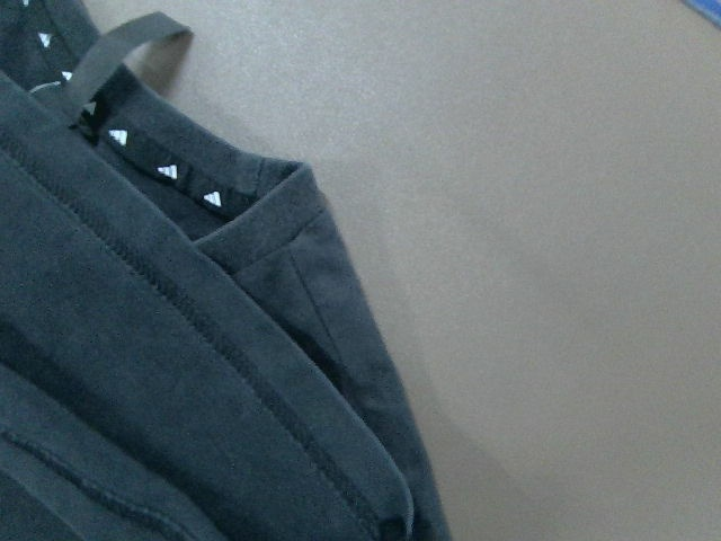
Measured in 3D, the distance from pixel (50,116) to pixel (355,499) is 16.8 centimeters.
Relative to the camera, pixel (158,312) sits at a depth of 17.0 centimeters.
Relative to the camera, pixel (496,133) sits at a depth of 17.9 centimeters.
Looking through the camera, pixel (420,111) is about 18.2 centimeters away.
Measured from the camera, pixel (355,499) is 15.5 centimeters away.
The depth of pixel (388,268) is 17.5 centimeters.
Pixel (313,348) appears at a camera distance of 16.5 centimeters.
